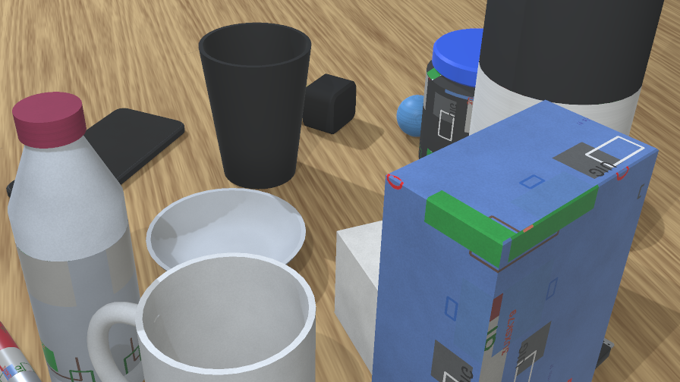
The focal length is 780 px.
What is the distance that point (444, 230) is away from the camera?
287 millimetres

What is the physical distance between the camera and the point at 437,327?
0.31 m

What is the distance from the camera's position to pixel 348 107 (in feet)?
2.24

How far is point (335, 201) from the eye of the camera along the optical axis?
0.59 metres

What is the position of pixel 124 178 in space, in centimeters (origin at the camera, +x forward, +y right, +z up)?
(60.3, -16.6, 1.0)

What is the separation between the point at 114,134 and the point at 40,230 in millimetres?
303

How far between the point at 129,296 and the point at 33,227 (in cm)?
6.7

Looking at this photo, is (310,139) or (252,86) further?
(310,139)

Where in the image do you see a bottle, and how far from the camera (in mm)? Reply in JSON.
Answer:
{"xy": [71, 238], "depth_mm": 363}

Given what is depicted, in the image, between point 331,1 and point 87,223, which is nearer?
point 87,223

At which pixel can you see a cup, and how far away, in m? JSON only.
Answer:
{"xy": [256, 98], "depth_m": 0.550}

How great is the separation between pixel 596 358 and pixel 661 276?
0.549 feet

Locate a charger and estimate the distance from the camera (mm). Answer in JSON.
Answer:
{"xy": [329, 103], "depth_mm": 655}

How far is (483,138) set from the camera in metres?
0.33

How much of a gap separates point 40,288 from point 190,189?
0.23 m

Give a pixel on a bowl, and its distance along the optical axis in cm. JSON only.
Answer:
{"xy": [225, 227], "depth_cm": 55.4}

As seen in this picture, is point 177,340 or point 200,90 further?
point 200,90

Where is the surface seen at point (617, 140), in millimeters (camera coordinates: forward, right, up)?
(327, 116, 21)

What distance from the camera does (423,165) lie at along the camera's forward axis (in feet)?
1.00

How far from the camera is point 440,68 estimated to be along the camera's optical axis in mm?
573

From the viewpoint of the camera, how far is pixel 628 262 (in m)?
0.54
